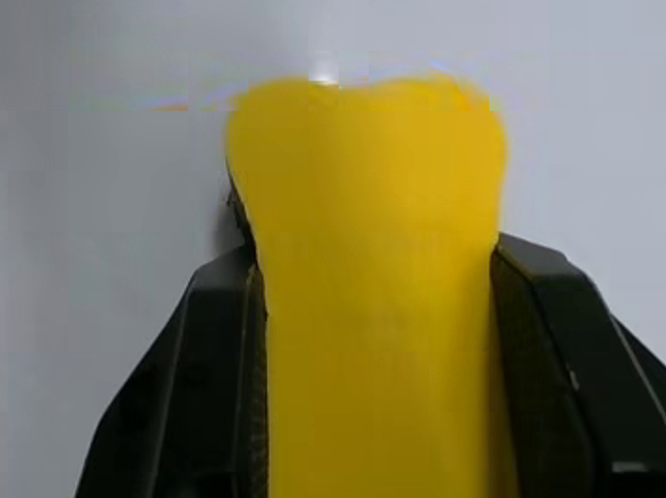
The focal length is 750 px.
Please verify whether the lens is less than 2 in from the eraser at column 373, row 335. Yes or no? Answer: no
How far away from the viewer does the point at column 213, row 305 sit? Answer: ~81 mm
